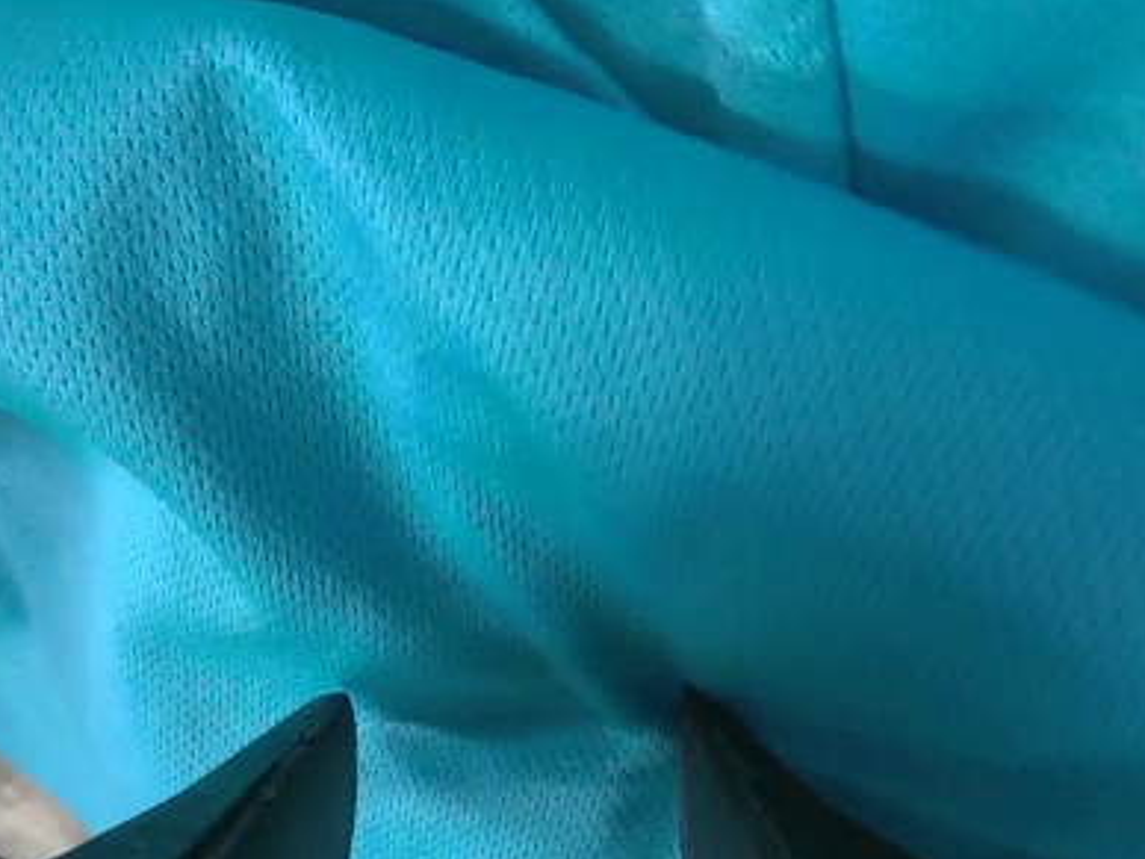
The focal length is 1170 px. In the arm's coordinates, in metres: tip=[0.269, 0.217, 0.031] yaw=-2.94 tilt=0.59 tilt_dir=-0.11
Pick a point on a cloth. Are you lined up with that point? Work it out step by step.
Cloth: at (895, 317)
Spot straight below the gripper: (512, 723)
Gap right in the image: about 0.037 m
Gap up in the image: about 0.064 m
Image right, in the arm's axes = (cos(yaw), sin(yaw)) = (cos(-2.94), sin(-2.94)) = (-0.980, -0.200)
Image up, in the arm's axes = (-sin(yaw), cos(yaw)) = (0.200, -0.980)
Move = gap right * image right + gap up * image up = 0.037 * (-0.980, -0.200) + 0.064 * (0.200, -0.980) = (-0.023, -0.070) m
Target = tip + move = (0.269, 0.217) + (-0.023, -0.070) = (0.246, 0.147) m
Distance to move = sqrt((-0.023)^2 + (-0.070)^2) = 0.074 m
Lined up (within 0.02 m)? 0.074 >= 0.02, so no
